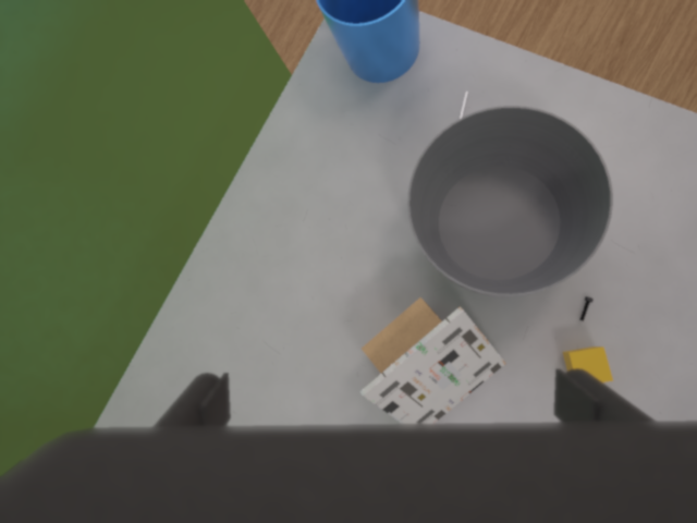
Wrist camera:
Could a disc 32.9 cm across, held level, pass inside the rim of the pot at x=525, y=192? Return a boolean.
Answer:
false
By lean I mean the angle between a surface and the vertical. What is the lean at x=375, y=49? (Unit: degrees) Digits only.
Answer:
2
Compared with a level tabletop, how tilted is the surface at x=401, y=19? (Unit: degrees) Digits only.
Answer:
89
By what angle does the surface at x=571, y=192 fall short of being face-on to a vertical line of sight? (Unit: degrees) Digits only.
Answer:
69
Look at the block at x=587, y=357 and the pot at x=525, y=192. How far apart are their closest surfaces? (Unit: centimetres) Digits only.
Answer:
6.0
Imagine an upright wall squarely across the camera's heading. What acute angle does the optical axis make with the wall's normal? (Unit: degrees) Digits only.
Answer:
75
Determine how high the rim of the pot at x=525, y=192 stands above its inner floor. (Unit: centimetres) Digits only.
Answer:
8.3
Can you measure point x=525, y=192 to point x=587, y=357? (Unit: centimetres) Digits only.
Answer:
16.0
